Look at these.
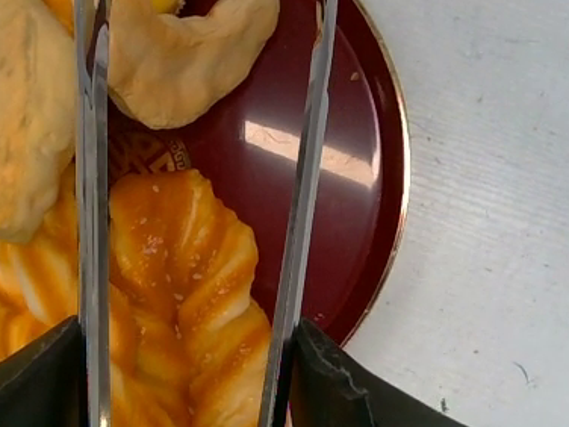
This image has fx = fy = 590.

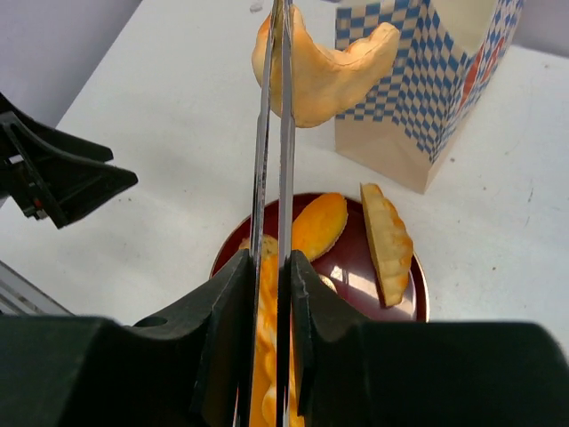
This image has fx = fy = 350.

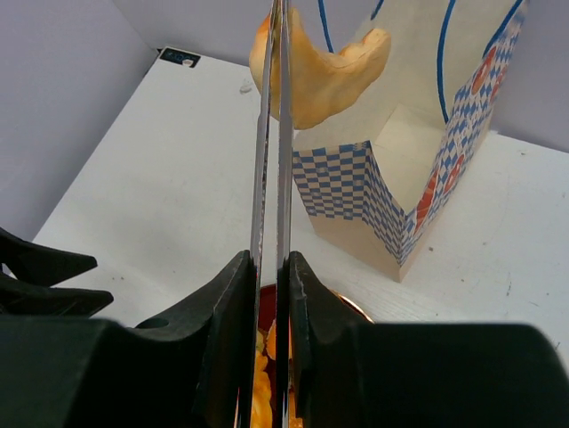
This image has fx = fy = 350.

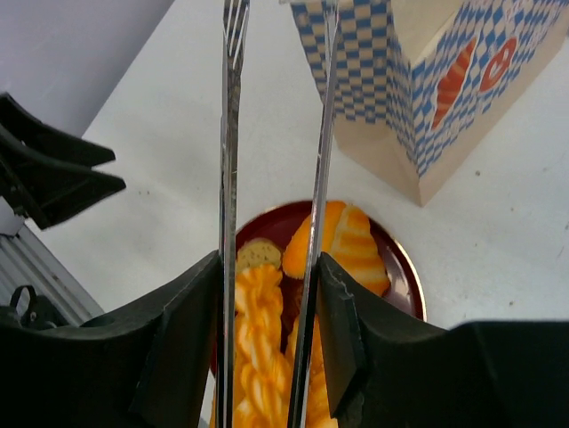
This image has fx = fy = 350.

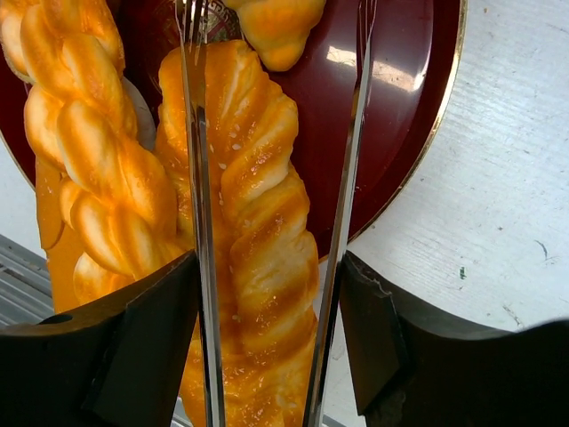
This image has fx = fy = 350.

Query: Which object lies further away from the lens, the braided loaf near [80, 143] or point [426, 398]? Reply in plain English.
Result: Looks like the braided loaf near [80, 143].
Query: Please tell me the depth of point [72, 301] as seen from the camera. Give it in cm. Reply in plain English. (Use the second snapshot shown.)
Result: Somewhere near 58cm.
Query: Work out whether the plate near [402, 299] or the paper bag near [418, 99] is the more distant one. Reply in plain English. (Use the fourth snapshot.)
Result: the plate
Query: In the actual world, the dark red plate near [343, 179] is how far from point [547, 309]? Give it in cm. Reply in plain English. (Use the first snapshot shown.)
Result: I get 13cm.
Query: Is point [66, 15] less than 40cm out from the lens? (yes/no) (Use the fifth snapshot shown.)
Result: Yes.
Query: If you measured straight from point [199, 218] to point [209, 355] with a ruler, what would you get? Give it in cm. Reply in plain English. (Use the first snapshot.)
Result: approx 7cm
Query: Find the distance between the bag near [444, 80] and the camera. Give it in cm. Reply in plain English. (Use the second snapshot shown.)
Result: Looks like 29cm.
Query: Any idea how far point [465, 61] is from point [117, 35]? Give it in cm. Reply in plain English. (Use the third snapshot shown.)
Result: Roughly 72cm in a straight line.
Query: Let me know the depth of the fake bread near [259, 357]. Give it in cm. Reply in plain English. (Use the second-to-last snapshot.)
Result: Estimated at 40cm.
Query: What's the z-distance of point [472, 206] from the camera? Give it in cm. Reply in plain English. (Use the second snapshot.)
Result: 49cm from the camera.
